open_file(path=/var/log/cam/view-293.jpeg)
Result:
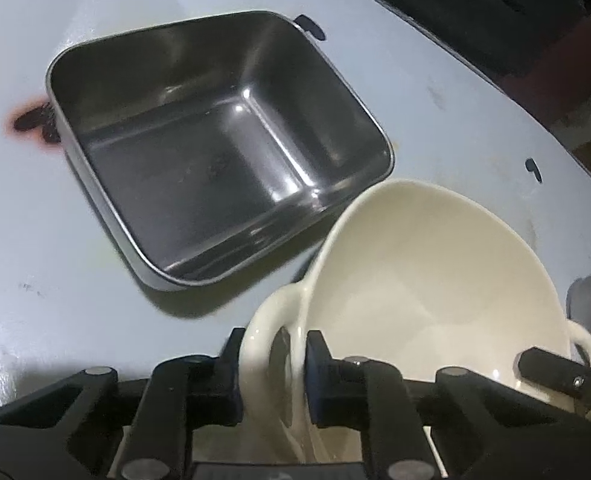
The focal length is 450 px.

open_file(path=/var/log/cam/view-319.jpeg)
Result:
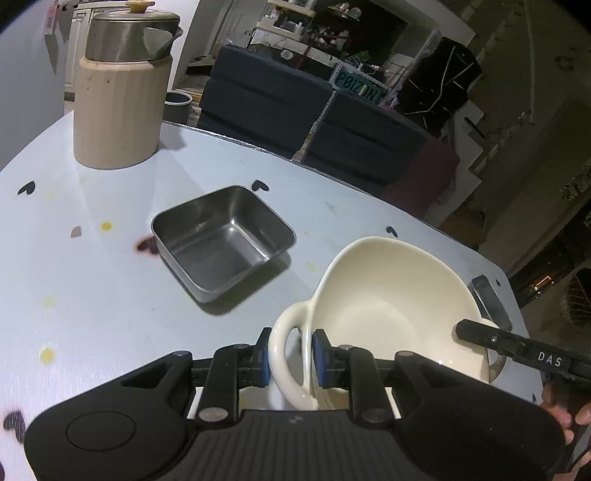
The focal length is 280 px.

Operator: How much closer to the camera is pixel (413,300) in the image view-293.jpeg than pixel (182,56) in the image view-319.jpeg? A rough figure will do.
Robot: 105 centimeters
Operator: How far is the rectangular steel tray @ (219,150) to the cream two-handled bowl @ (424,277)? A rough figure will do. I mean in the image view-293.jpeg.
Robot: approx. 12 centimeters
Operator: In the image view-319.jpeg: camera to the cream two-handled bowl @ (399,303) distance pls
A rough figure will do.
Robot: approx. 22 centimeters
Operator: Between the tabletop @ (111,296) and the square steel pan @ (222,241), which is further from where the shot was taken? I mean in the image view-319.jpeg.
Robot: the square steel pan
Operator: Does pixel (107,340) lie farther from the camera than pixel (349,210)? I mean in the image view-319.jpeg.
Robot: no
